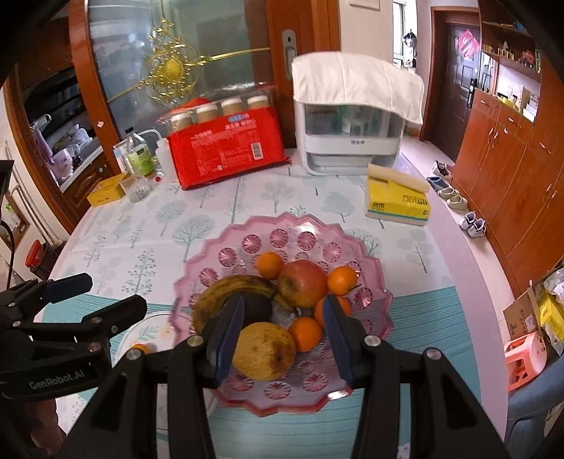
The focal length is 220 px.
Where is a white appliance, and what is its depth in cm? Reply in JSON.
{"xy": [353, 102], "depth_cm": 33.5}
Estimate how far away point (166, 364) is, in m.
0.065
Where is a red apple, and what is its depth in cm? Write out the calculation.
Location: (302, 282)
Edges: (290, 301), (316, 264)
Apparent size = sqrt((316 - 290)^2 + (301 - 264)^2) = 45 px
Actual size ≈ 5.8 cm
Depth = focal length * actual size / apparent size = 220 * 5.8 / 45 = 28.4 cm
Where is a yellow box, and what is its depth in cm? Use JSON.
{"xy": [392, 201], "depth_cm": 36.8}
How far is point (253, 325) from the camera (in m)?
0.221
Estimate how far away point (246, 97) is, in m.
0.457
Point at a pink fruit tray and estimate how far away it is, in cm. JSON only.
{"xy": [312, 381], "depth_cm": 20.1}
